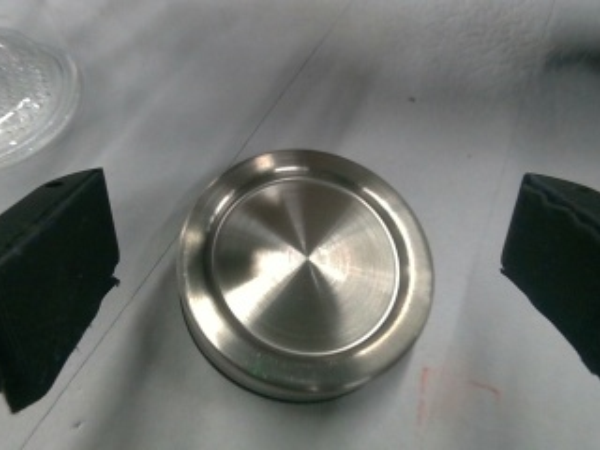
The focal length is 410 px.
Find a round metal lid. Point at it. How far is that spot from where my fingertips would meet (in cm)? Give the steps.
Where the fingertips would meet: pixel (303, 207), depth ≈ 10.8 cm
Round metal lid: pixel (306, 276), depth ≈ 11.1 cm
Ahead = object depth − fingertip depth = 11.1 − 10.8 = 0.3 cm
Right of the fingertips ≈ 0.1 cm
Down from the fingertips ≈ 1.9 cm
Total distance = √(ahead² + right² + down²) = √(0.3² + 0.1² + 1.9²) = 1.9 cm
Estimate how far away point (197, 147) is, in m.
0.147
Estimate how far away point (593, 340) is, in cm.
6.9
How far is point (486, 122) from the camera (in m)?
0.171
